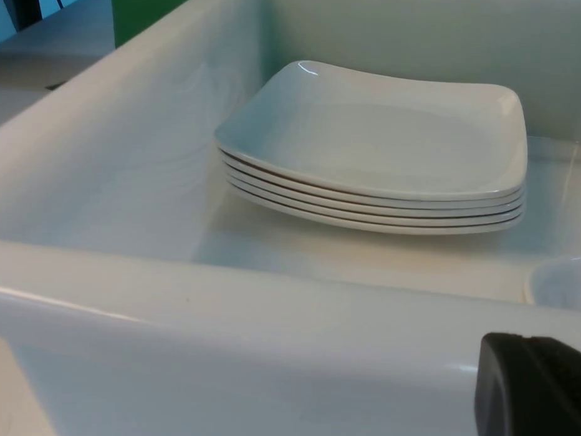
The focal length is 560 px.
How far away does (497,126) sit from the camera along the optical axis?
485 mm

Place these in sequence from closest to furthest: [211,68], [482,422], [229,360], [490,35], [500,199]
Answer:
[482,422], [229,360], [500,199], [211,68], [490,35]

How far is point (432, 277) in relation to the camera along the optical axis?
38.4 cm

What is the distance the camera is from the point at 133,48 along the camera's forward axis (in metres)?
0.341

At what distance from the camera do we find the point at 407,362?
0.463ft

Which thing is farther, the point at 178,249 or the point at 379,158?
the point at 379,158

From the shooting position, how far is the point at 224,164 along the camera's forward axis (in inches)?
15.84

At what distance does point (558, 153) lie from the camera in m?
0.551

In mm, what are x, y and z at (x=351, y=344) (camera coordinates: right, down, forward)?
(16, 33, 146)

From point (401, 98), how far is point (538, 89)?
147 millimetres

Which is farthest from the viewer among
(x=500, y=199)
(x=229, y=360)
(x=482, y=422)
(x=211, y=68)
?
(x=211, y=68)

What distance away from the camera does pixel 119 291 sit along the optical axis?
16.3cm

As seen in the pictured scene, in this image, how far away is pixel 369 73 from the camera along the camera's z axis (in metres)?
0.562

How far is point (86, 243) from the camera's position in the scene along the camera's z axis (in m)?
0.275

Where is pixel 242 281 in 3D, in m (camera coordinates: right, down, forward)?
(-0.014, 0.019, 0.166)

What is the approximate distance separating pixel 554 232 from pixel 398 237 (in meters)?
0.127

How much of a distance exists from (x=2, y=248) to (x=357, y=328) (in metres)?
0.114

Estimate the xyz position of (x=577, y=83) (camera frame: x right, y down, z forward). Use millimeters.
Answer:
(285, -133, 552)

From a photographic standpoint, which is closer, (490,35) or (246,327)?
(246,327)

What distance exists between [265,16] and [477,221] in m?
0.315

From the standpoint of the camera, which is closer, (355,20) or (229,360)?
(229,360)

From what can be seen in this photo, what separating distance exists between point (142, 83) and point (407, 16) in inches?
12.90

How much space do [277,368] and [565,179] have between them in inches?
17.62
